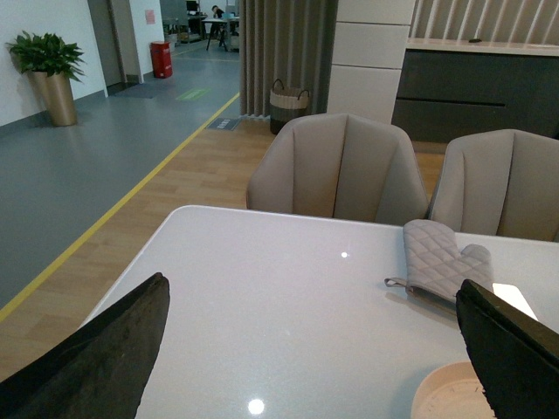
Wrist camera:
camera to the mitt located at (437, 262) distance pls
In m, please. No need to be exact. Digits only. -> 0.63
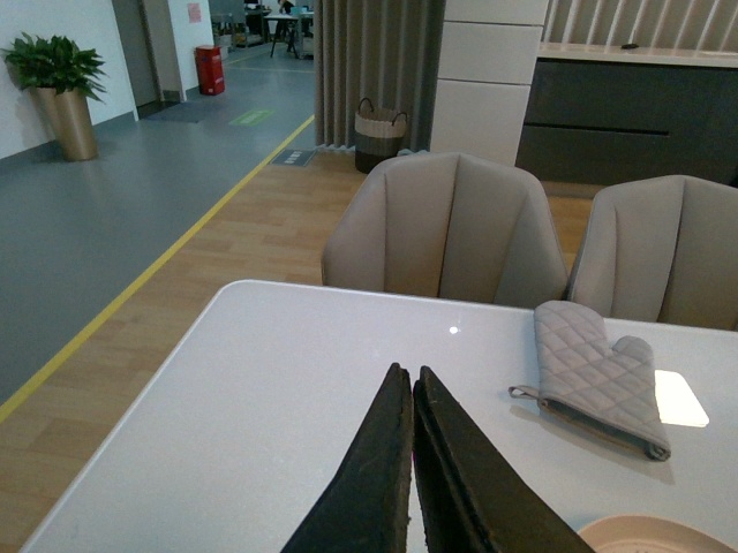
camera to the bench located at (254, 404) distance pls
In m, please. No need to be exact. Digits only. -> 0.58
